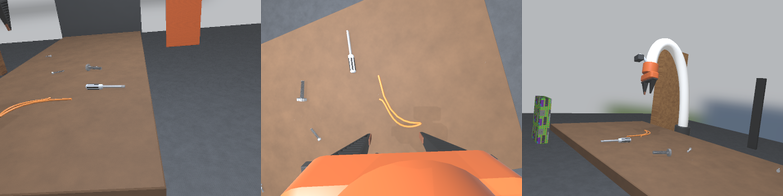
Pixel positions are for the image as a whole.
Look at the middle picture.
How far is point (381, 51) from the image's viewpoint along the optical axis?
1.058 feet

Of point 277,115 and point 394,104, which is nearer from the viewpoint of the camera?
point 394,104

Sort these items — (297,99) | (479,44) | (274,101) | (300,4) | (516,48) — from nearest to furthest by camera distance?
(479,44), (297,99), (274,101), (516,48), (300,4)

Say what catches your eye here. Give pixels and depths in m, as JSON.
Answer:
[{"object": "screwdriver", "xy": [351, 56], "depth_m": 0.318}, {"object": "bolt", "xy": [315, 134], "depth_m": 0.353}]

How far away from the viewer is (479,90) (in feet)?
0.966

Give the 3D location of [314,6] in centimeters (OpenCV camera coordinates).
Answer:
(-65.0, -77.0, 100.2)

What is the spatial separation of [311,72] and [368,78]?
17.5 cm

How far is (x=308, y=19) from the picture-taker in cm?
101.4

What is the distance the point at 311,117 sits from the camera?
36.0 centimetres

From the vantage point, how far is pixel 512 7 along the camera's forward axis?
81.0 centimetres

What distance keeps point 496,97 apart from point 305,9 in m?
1.435

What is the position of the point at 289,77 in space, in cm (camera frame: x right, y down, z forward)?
(-31.1, -6.2, 36.4)

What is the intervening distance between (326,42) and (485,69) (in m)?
0.431

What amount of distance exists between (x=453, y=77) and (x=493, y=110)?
127 mm

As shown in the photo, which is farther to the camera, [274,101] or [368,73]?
[274,101]

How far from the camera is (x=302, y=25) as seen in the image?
1025 millimetres

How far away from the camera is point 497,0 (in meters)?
0.820

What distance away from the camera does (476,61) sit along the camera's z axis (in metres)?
0.292
